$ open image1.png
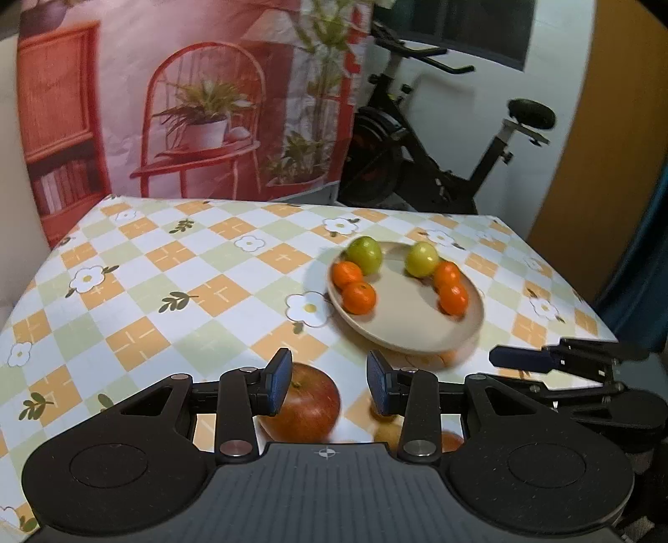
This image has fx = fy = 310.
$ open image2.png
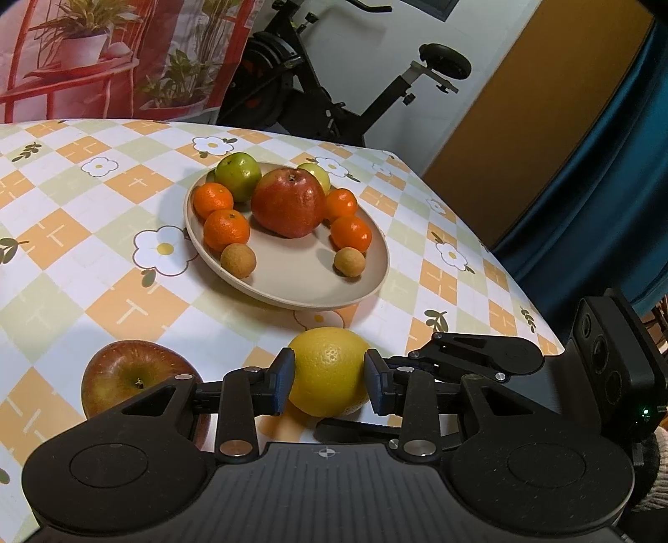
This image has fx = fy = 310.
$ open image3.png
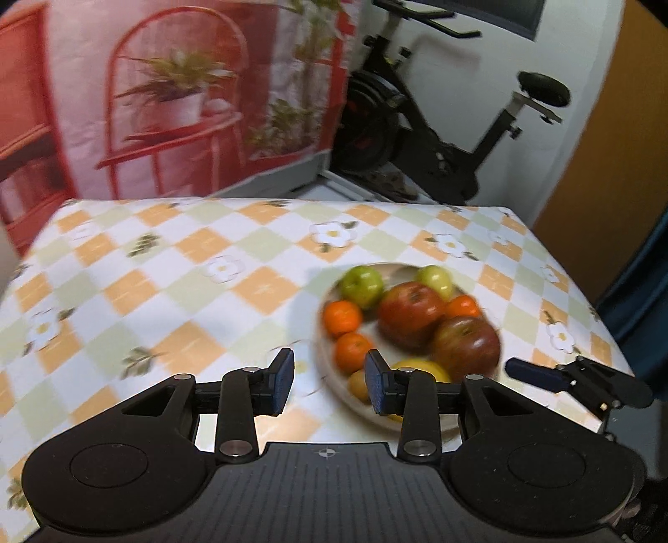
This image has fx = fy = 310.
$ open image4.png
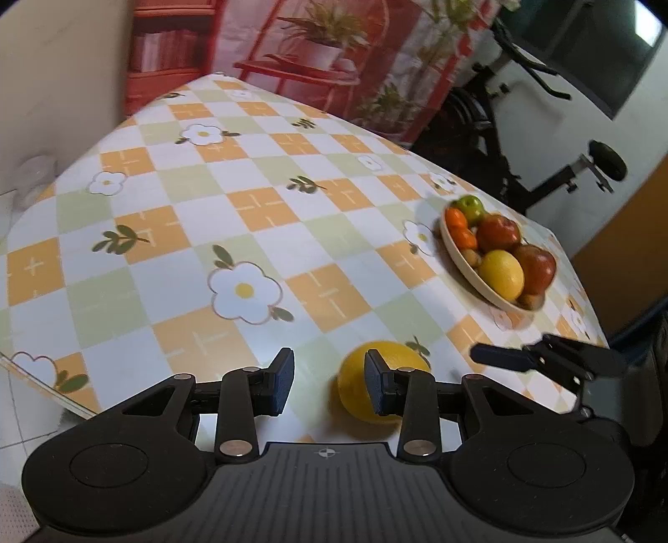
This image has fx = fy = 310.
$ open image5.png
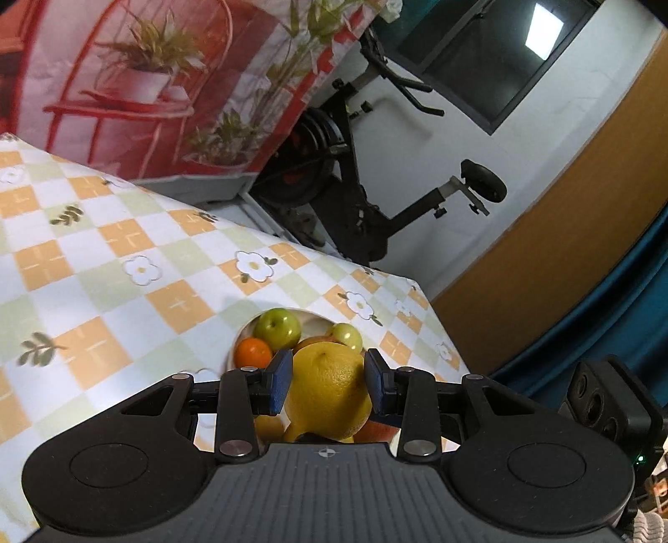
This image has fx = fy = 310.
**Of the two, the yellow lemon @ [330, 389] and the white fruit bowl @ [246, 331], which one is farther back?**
the white fruit bowl

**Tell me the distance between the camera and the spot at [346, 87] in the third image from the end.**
114.7 centimetres

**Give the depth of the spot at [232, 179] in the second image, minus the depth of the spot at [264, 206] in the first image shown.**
-26.7 centimetres

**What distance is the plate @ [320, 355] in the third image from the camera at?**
26.5 centimetres

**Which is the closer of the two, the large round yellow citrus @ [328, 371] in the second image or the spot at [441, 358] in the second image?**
the large round yellow citrus @ [328, 371] in the second image

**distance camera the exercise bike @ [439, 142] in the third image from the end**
94.4 centimetres

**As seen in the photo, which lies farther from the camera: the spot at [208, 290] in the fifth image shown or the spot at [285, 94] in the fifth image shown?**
the spot at [285, 94] in the fifth image shown

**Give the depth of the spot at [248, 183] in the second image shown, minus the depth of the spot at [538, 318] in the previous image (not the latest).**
-10.1 centimetres

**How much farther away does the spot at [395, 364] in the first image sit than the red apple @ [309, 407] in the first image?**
10.3 centimetres

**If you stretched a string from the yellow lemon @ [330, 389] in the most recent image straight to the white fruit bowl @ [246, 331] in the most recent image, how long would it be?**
16.1 centimetres

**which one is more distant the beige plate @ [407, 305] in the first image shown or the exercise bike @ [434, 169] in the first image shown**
the exercise bike

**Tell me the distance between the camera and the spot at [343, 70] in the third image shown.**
100.9 centimetres

